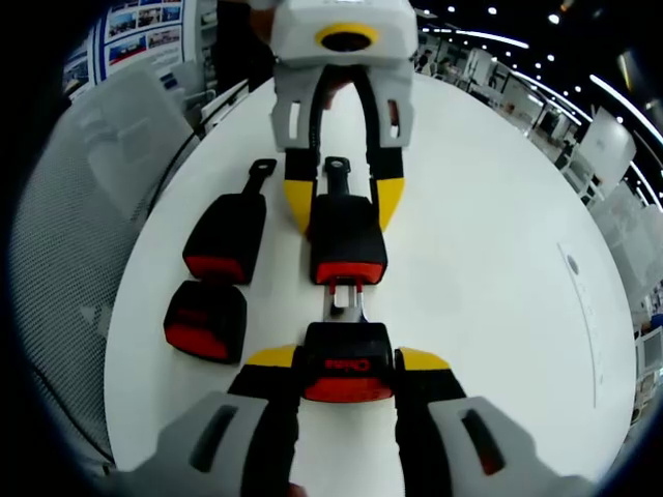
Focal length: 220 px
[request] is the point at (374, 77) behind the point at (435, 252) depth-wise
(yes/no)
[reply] No.
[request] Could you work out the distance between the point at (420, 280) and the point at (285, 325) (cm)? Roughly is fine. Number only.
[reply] 11
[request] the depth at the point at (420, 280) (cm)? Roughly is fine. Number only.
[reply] 17
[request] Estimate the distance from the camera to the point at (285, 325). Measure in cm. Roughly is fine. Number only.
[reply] 14
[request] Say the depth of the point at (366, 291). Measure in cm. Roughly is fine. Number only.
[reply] 16
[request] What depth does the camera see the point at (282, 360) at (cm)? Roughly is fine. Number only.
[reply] 9
